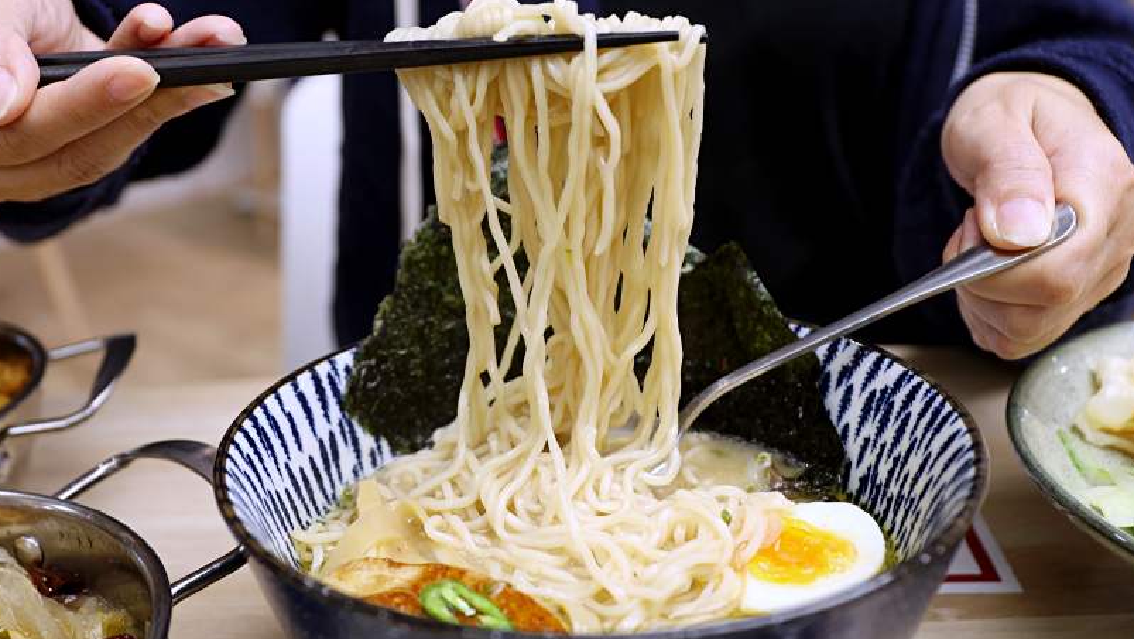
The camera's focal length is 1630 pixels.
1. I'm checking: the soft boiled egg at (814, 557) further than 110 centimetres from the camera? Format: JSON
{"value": false}
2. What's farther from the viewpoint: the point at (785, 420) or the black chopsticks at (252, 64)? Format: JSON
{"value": "point at (785, 420)"}
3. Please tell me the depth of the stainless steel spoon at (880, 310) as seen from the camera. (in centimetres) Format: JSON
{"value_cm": 45}
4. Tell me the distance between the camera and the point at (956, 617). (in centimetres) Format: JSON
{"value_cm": 46}
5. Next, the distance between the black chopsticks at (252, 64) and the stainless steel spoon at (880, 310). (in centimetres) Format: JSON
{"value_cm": 18}
